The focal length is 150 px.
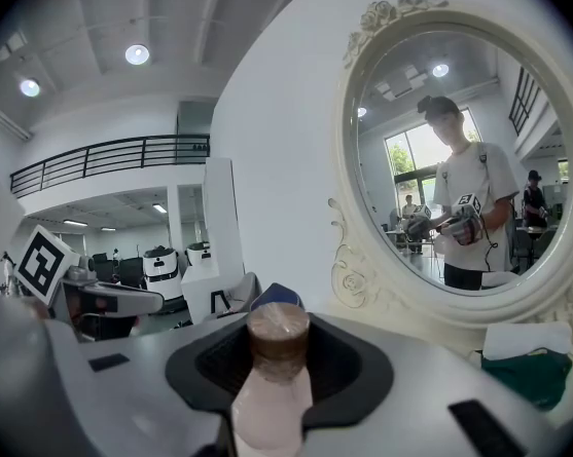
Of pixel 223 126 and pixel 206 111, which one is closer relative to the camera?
pixel 223 126

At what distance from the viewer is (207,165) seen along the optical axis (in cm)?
132.0

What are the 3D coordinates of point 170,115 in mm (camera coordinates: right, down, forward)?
(-2725, -2701, 2700)

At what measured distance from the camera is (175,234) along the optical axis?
8.270 feet

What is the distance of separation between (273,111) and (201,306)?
152.1cm

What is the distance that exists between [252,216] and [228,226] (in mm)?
468

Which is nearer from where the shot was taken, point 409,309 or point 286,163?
point 409,309

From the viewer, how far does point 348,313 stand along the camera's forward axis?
38.4 centimetres

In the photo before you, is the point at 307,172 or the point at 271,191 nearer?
the point at 307,172

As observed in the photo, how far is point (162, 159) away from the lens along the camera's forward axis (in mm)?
2553

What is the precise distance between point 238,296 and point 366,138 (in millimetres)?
1319

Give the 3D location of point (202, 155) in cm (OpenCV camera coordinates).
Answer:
(-182.7, -160.3, 297.6)

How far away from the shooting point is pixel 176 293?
6.372ft

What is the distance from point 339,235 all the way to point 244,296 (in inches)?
37.82

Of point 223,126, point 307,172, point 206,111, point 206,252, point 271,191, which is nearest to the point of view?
point 307,172

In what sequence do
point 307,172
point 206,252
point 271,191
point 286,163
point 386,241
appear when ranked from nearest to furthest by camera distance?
point 386,241, point 307,172, point 286,163, point 271,191, point 206,252

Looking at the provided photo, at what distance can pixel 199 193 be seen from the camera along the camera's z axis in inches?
125.39

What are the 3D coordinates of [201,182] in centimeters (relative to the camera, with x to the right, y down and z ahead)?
(-170.3, -93.6, 282.2)

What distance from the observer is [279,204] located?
0.69 m

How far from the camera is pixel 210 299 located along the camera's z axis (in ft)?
4.00

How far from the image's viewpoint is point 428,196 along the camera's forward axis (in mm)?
238

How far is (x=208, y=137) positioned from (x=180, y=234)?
226.2 centimetres

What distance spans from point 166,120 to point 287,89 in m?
4.02
